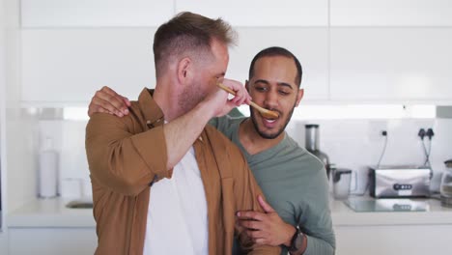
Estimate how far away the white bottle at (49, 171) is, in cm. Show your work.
Edge pixels: (48, 137), (47, 197)
Physical size ≈ 38.6 cm
Size in pixels = √((48 - 47)² + (197 - 137)²) = 60 px
Focal length ≈ 420 px
Distance = focal length × physical size / size in pixels = 420 × 38.6 / 60 = 270.2 cm
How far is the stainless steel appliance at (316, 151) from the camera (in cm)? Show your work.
Edge pixels: (312, 123), (328, 177)
Physical size ≈ 36.2 cm
Size in pixels = √((328 - 312)² + (177 - 123)²) = 56 px
Distance = focal length × physical size / size in pixels = 420 × 36.2 / 56 = 271.5 cm
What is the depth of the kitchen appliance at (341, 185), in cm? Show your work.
Edge pixels: (342, 168), (340, 199)
Physical size ≈ 19.5 cm
Size in pixels = √((342 - 340)² + (199 - 168)²) = 31 px
Distance = focal length × physical size / size in pixels = 420 × 19.5 / 31 = 264.2 cm
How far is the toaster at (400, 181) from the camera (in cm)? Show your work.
Edge pixels: (368, 181), (430, 181)
Physical size ≈ 39.5 cm
Size in pixels = 430 - 368 = 62 px
Distance = focal length × physical size / size in pixels = 420 × 39.5 / 62 = 267.6 cm
